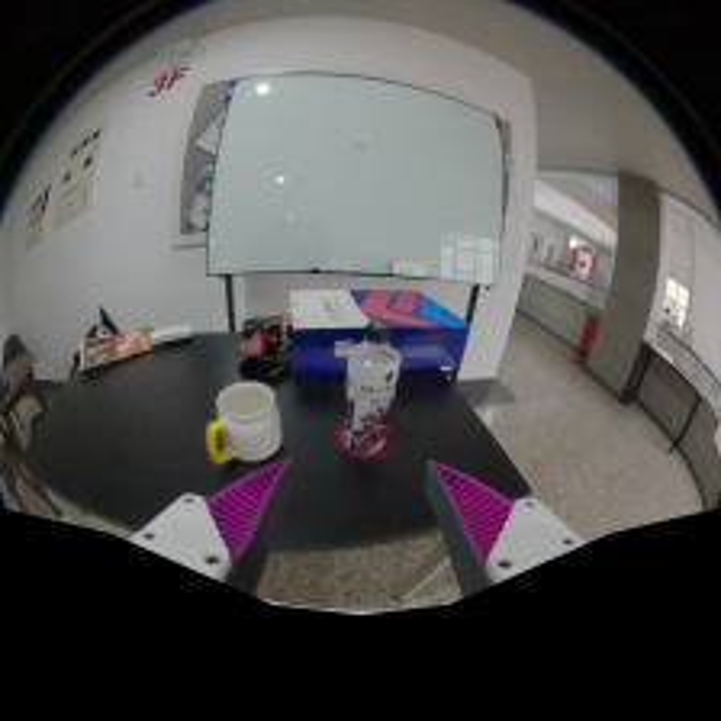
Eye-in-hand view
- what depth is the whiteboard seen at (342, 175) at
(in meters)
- It's roughly 0.863 m from the lens.
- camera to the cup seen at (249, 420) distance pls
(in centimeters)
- Roughly 32.7 cm.
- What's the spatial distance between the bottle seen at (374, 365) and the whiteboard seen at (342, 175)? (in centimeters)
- They're about 86.3 cm apart.
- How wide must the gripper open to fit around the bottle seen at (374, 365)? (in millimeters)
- Probably around 56 mm.
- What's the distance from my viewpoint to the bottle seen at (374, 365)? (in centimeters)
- Estimated at 33.2 cm.
